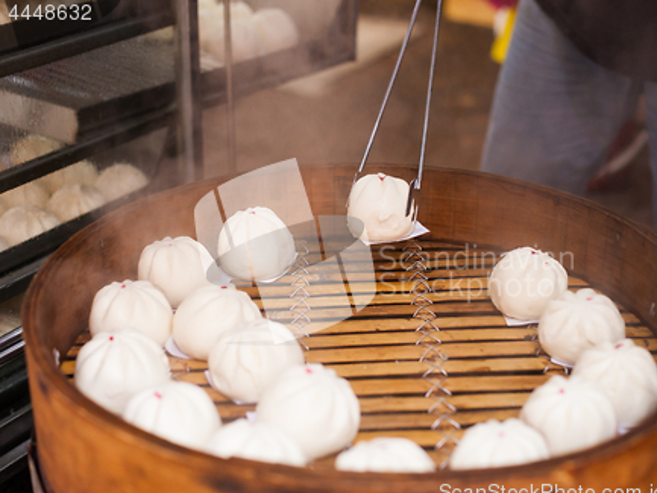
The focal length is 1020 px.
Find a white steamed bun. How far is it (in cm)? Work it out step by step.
Location: (311, 408)
Endpoints: (269, 386), (357, 433)
Size in pixels = sqrt((357 - 269)^2 + (433 - 386)^2) = 100 px
Real size ≈ 8.6 cm
Distance from the camera = focal length * real size / size in pixels = 1020 * 8.6 / 100 = 87.7 cm
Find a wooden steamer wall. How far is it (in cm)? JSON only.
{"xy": [389, 348], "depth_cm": 104.8}
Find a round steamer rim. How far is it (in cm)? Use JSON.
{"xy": [369, 480], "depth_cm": 74.7}
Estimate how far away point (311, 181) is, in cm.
124.6
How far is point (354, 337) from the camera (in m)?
1.064
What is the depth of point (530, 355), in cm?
104.7
